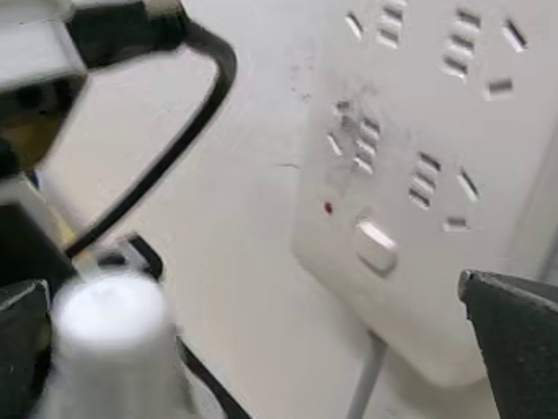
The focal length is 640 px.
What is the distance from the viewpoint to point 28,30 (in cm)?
10.2

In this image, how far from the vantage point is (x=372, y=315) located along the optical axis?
244mm

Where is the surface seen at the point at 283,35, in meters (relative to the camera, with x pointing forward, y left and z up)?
(0.278, -0.001, 0.074)

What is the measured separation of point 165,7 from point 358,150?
9.8 cm

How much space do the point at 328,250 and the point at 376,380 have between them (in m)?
0.077

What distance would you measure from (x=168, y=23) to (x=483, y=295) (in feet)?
0.301

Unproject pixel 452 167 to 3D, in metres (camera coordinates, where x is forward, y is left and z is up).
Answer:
(0.195, -0.050, 0.012)

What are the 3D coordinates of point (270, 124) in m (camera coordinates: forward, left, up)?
(0.299, 0.005, 0.039)

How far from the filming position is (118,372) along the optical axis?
7.8 centimetres

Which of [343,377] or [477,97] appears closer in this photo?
[477,97]

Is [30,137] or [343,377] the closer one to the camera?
[30,137]

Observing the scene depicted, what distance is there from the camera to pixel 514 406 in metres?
0.091

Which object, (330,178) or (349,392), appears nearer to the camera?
(330,178)

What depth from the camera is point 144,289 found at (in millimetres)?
84

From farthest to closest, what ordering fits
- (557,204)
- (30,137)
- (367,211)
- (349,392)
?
(349,392) > (367,211) > (557,204) > (30,137)

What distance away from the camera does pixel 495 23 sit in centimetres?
17.2

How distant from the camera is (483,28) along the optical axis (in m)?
0.175

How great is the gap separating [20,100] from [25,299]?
0.121 feet

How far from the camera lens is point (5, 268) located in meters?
0.125

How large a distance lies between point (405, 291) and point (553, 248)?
4.8 cm

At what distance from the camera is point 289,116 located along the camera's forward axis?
287mm

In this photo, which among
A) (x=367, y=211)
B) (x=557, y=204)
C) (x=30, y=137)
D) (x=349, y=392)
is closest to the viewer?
(x=30, y=137)
